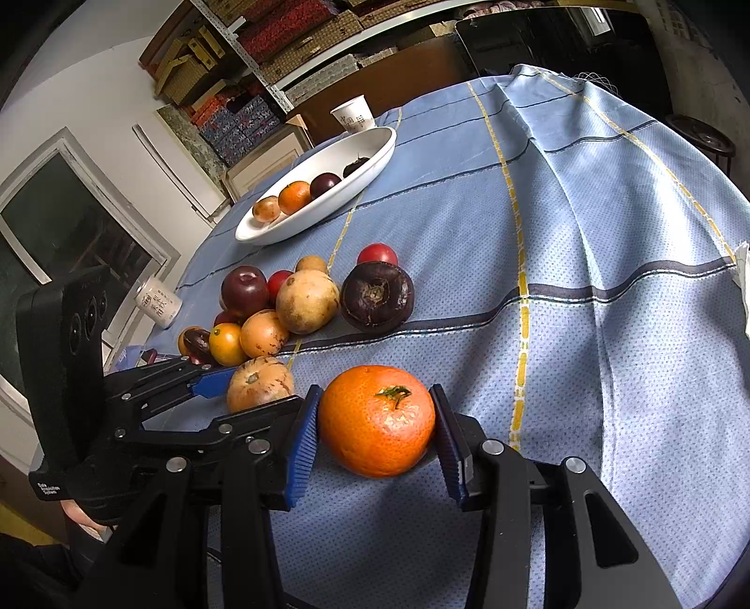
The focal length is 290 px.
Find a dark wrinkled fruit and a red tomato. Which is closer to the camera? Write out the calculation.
Dark wrinkled fruit: at (378, 290), depth ≈ 15.7 cm
Red tomato: at (376, 252), depth ≈ 18.2 cm
Comparison: 15.7 < 18.2
Answer: dark wrinkled fruit
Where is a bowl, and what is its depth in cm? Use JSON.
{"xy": [340, 157], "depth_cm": 41.3}
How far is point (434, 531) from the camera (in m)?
0.09
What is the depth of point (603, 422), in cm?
7.6
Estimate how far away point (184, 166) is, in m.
1.24
